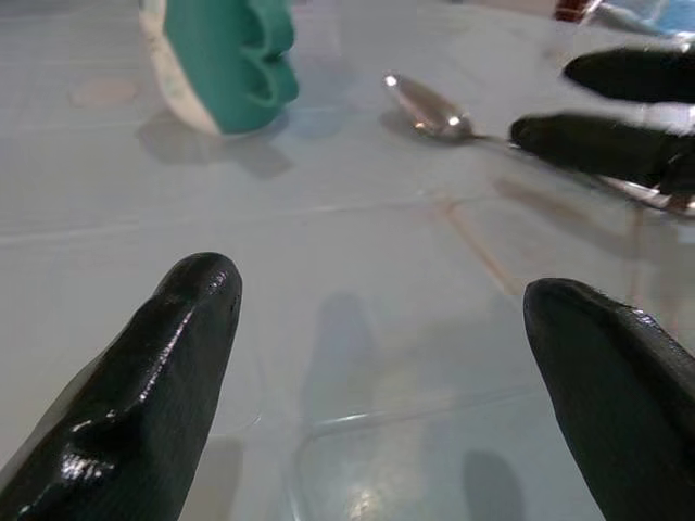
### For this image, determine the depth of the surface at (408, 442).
0.138 m

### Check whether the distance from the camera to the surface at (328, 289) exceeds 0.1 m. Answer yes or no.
yes

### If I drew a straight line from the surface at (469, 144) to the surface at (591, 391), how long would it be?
0.218 m

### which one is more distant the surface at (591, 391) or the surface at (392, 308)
the surface at (392, 308)

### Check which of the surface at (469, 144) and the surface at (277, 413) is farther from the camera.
the surface at (469, 144)

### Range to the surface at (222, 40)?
0.212 m

